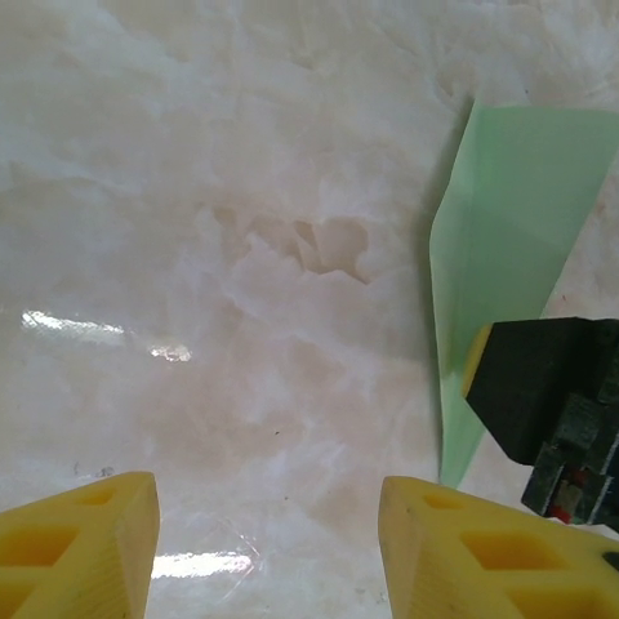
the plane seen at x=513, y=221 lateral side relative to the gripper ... right
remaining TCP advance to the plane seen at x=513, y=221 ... 20.8 centimeters
